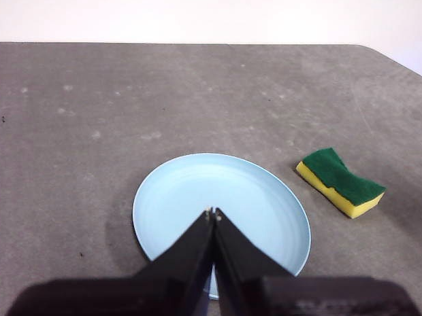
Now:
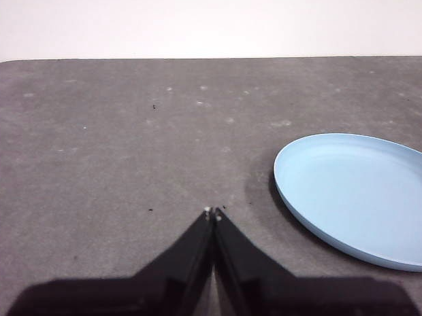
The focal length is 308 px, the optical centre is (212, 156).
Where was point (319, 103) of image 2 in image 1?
[191, 107]
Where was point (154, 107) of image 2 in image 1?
[3, 119]
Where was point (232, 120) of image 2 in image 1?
[98, 134]
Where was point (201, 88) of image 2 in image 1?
[65, 88]
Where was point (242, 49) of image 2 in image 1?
[115, 34]
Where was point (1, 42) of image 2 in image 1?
out of view
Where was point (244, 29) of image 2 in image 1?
[115, 12]
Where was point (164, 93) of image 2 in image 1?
[17, 97]
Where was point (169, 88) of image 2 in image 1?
[25, 89]
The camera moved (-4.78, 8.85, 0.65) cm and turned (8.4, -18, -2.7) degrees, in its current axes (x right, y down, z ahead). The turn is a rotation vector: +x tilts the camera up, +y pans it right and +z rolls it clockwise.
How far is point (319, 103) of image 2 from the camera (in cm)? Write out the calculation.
In image 1: (191, 107)
Lens distortion: small
With the camera's turn undone = (191, 107) rotated by (-8.4, 18, 2.7) degrees = (290, 154)
Shift in y = 154 - 103 = 51 px
Pixels from centre = 154 - 156 = -2 px
Depth = (focal length * move down - pixels from centre * move ahead) / shift = (308 * 8.85 - (-2) * 0.65) / 51 = (2725.8 - (-1.3)) / 51 = 2727.1 / 51 = 53.5 cm
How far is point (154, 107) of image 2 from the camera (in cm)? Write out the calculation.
In image 1: (3, 119)
Lens distortion: small
With the camera's turn undone = (3, 119) rotated by (-8.4, 18, 2.7) degrees = (124, 160)
Shift in y = 160 - 107 = 53 px
Pixels from centre = 160 - 156 = 4 px
Depth = (focal length * move down - pixels from centre * move ahead) / shift = (308 * 8.85 - 4 * 0.65) / 53 = (2725.8 - 2.6) / 53 = 2723.2 / 53 = 51.4 cm
